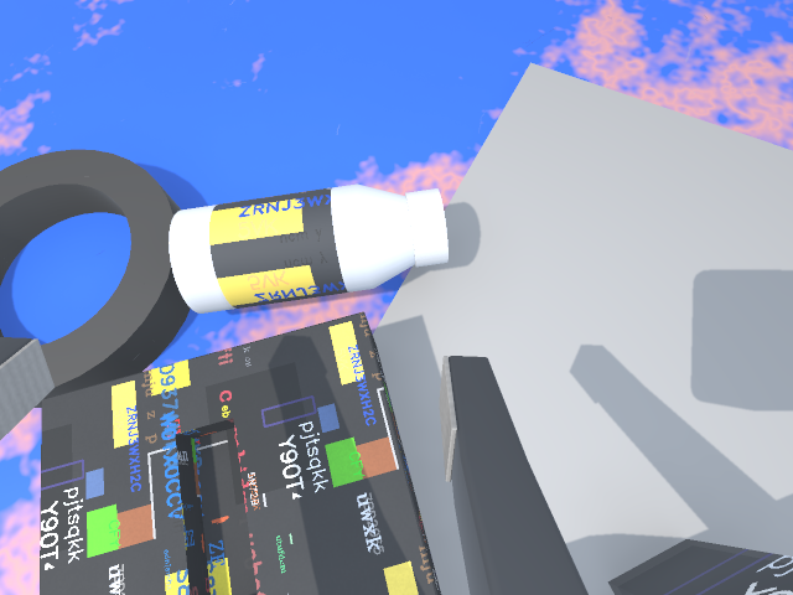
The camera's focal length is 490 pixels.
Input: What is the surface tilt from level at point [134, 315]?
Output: about 0 degrees
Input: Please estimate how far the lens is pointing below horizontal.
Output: about 68 degrees
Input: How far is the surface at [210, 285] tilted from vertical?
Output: about 34 degrees
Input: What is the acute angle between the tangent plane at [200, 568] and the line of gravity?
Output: about 0 degrees
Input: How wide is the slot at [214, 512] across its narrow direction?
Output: about 19 mm
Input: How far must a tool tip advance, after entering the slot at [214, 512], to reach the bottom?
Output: about 13 mm
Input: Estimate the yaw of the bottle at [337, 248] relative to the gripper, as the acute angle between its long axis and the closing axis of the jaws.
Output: about 10 degrees
